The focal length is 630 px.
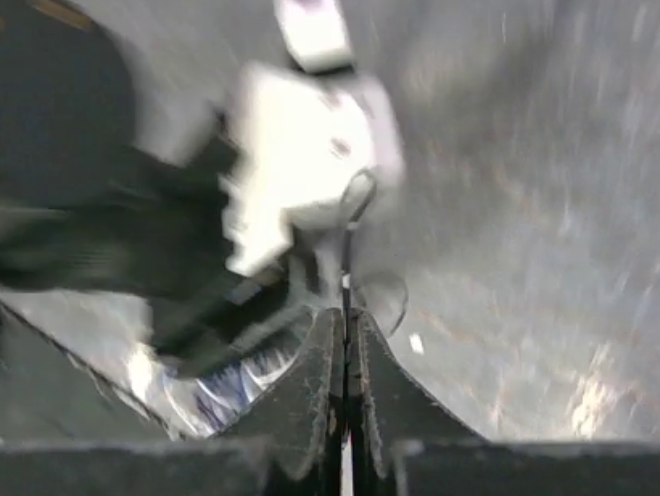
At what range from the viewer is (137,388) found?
0.46m

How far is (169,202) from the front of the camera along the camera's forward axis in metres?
0.24

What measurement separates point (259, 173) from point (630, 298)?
0.19 meters

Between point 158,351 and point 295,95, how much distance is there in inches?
5.35

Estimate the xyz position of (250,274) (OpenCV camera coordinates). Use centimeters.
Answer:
(-2.9, 1.0, 23.4)

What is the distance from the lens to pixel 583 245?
30.2 cm

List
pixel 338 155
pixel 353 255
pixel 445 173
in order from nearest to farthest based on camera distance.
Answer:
pixel 338 155, pixel 445 173, pixel 353 255

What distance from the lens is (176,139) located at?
0.40 meters

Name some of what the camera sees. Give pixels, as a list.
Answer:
- thin black cable (345, 266)

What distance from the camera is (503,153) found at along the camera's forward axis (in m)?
0.31

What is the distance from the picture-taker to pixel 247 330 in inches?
10.58

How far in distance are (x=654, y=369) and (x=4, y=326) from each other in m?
0.47

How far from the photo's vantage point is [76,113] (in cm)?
15.4

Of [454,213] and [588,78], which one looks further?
[454,213]

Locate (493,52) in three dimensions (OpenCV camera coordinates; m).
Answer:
(0.080, -0.096, 0.305)

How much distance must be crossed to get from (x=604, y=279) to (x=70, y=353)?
38.2 centimetres

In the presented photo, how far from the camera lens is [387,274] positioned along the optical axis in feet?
1.15

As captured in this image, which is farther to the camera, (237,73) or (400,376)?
(237,73)
